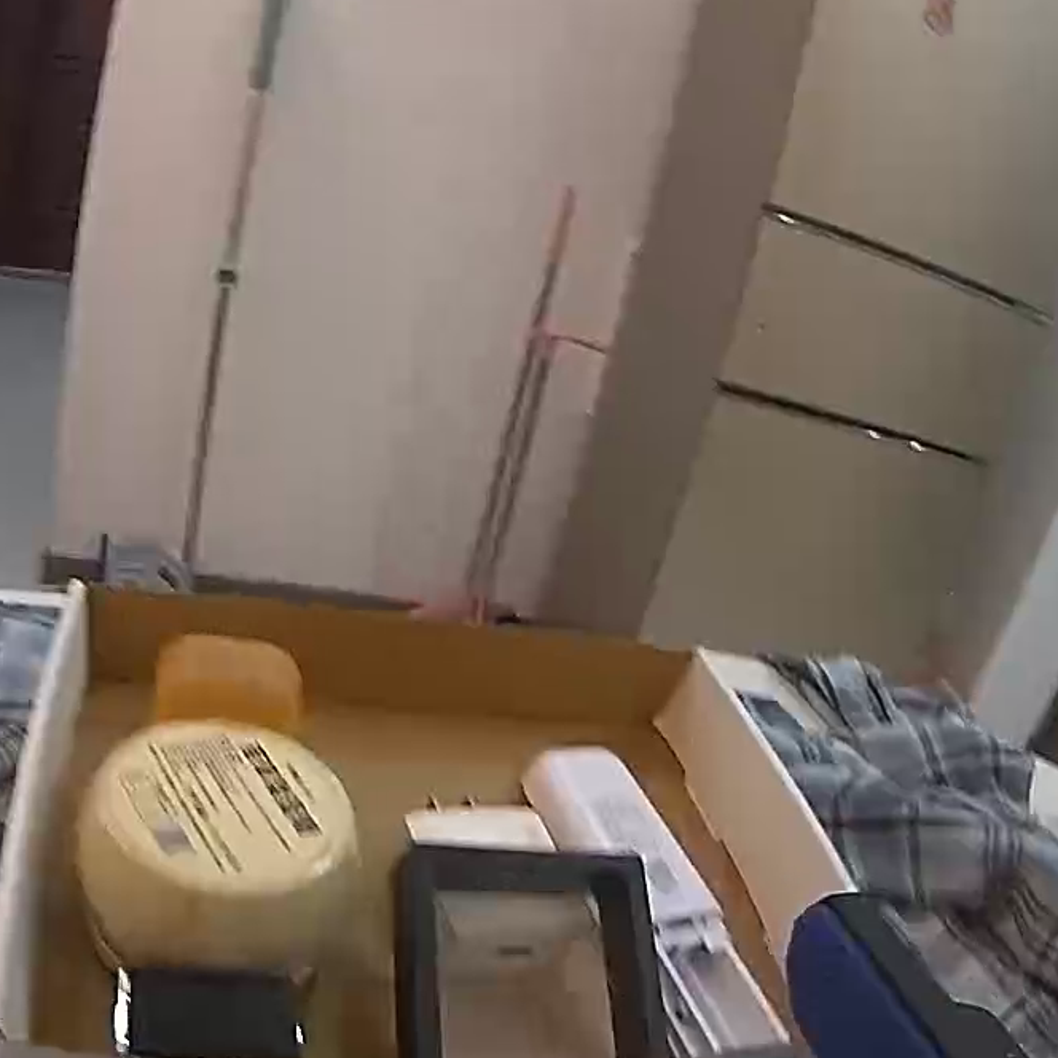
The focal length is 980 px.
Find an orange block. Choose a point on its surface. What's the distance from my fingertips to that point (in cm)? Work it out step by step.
Where the fingertips would meet: pixel (382, 870), depth ≈ 13.1 cm
Orange block: pixel (228, 674), depth ≈ 27.0 cm
Ahead = object depth - fingertip depth = 27.0 - 13.1 = 13.9 cm
Right of the fingertips ≈ -4.3 cm
Down from the fingertips ≈ -1.8 cm
Straight-line distance = √(ahead² + right² + down²) = √(13.9² + (-4.3)² + (-1.8)²) = 14.7 cm
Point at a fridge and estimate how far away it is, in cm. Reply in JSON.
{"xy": [910, 209], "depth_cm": 109.4}
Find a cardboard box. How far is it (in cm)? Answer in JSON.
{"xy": [35, 815], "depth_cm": 23.9}
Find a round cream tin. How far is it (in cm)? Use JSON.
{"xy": [215, 838], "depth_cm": 22.7}
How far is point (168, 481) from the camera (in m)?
1.733
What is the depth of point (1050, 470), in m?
1.428
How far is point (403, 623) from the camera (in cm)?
35.0
